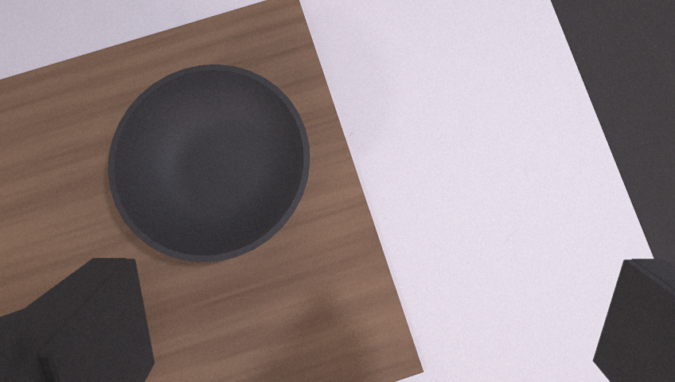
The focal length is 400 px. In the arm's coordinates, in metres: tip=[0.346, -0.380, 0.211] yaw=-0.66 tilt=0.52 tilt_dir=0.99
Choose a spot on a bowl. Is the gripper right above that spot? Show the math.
Bowl: at (208, 163)
Where the gripper would land: (355, 274)
Gap right in the image ≈ -0.079 m
Gap up in the image ≈ 0.058 m
Image right, in the arm's axes = (cos(yaw), sin(yaw)) = (cos(-0.66), sin(-0.66)) = (0.790, -0.613)
Image up, in the arm's axes = (-sin(yaw), cos(yaw)) = (0.613, 0.790)
Move = gap right × image right + gap up × image up = -0.079 × (0.790, -0.613) + 0.058 × (0.613, 0.790) = (-0.027, 0.094) m
Goal = tip + move = (0.346, -0.380) + (-0.027, 0.094) = (0.319, -0.286) m
Distance to move = √((-0.027)² + 0.094²) = 0.098 m
Lined up (within 0.02 m)? 0.098 ≥ 0.02, so no
